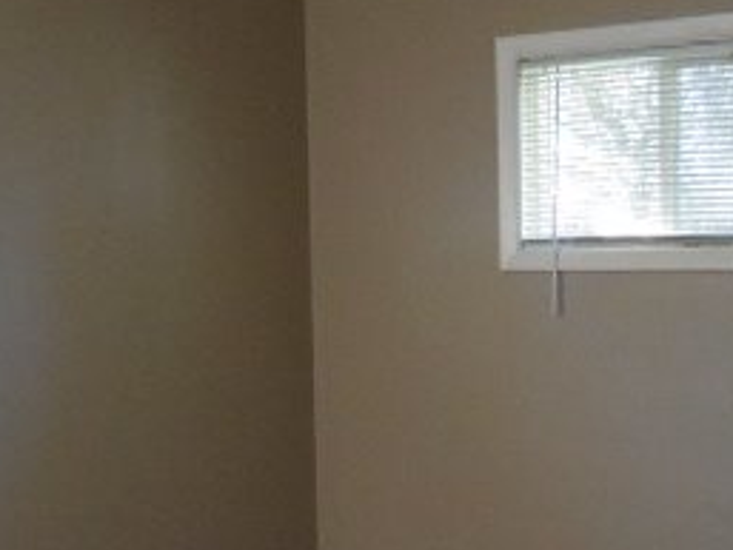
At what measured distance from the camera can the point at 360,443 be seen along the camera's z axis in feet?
15.4

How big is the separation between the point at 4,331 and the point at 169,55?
40.2 inches

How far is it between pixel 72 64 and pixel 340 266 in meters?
1.15

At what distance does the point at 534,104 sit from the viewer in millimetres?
4256

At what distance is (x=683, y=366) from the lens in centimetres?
390

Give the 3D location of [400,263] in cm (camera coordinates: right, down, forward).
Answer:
(12, -4, 457)

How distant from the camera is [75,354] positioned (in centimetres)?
407

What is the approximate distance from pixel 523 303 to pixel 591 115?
0.62 meters

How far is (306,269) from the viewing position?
4.79m

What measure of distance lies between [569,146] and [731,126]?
0.54m

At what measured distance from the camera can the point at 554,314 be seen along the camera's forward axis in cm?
419

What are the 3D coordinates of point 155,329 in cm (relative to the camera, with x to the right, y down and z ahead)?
(-64, 17, 430)

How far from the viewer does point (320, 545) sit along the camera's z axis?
4821mm

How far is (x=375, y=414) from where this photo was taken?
4656 mm

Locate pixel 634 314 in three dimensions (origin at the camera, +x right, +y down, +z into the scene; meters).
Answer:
(0.80, 0.12, 4.01)

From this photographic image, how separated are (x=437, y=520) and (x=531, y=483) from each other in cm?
41

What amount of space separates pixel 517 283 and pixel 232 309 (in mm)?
945

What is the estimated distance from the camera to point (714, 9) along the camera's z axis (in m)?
3.82
